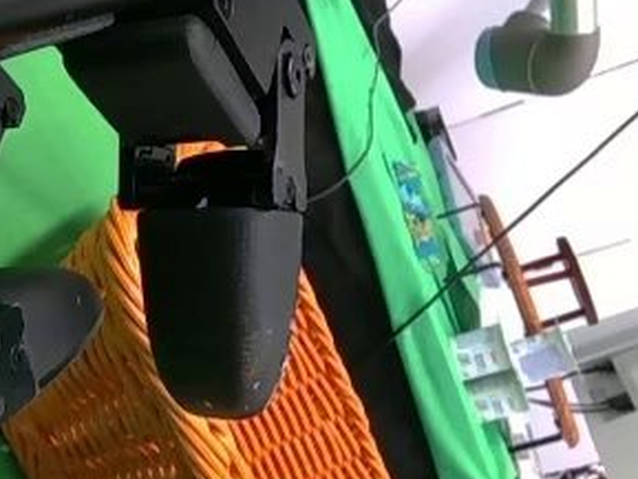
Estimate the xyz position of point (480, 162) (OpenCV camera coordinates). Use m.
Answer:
(0.372, -0.184, 2.119)

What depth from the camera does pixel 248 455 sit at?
1.413 feet

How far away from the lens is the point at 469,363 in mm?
1022

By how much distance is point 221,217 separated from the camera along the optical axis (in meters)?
0.14

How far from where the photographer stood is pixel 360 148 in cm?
93.5

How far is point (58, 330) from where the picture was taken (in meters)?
0.10

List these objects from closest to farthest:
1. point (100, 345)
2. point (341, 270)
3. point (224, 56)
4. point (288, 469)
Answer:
1. point (224, 56)
2. point (100, 345)
3. point (288, 469)
4. point (341, 270)

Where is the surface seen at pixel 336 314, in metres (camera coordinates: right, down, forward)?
(0.015, 0.079, 0.930)

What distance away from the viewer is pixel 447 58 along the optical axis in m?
2.01

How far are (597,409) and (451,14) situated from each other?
3.042 feet

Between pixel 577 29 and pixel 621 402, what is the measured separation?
609 millimetres

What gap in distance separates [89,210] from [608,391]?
4.176 ft

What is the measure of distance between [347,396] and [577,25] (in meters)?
1.18

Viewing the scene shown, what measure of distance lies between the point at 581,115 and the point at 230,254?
2.03 meters

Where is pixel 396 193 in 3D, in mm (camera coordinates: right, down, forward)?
(83, -52, 992)

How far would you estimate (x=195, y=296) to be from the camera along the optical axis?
148mm

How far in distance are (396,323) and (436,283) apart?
0.10 meters

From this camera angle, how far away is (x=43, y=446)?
0.29 meters

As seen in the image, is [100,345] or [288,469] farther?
[288,469]

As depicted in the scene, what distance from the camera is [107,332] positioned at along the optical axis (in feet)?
0.84

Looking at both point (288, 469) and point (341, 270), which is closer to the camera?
point (288, 469)

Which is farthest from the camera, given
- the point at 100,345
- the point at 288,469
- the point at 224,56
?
the point at 288,469
